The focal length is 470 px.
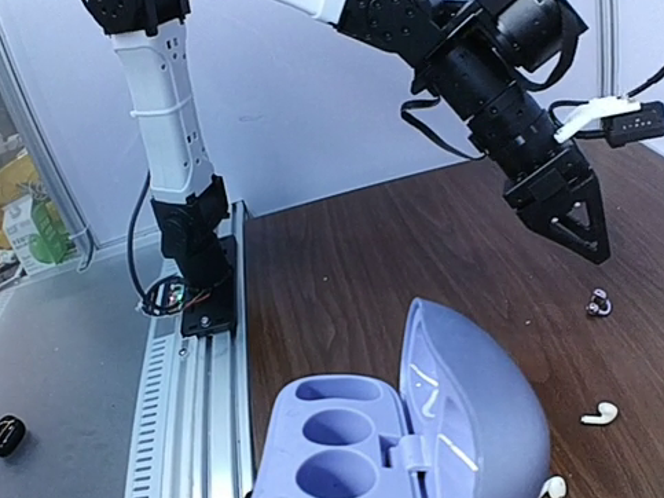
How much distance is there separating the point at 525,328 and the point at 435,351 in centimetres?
40.7

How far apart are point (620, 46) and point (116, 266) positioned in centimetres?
97.8

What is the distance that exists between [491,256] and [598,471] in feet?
0.962

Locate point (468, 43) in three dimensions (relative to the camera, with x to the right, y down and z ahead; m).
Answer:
(0.098, -0.148, 0.304)

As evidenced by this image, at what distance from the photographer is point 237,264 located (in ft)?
2.088

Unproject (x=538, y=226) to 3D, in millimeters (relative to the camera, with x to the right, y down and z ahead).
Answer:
(155, -18, 327)

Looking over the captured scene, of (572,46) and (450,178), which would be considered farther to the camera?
(450,178)

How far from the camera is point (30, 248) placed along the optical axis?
2.400 ft

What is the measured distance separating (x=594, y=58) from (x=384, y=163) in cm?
46.8

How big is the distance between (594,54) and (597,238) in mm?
619

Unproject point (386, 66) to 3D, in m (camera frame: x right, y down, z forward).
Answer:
(0.088, -0.291, 0.705)

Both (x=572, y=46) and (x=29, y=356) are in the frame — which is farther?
(x=29, y=356)

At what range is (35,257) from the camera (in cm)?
74.3

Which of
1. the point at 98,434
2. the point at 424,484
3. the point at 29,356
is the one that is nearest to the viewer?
the point at 424,484

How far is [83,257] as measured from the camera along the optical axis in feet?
2.471

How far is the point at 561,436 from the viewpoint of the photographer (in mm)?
330

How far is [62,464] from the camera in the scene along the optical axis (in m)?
0.399

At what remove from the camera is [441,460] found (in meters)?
0.066

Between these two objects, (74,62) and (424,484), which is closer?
(424,484)

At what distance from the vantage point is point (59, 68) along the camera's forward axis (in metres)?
0.603

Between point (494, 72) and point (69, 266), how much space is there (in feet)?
2.458

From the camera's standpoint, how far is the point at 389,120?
755mm

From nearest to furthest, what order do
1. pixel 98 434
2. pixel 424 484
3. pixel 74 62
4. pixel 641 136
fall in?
pixel 424 484 → pixel 641 136 → pixel 98 434 → pixel 74 62
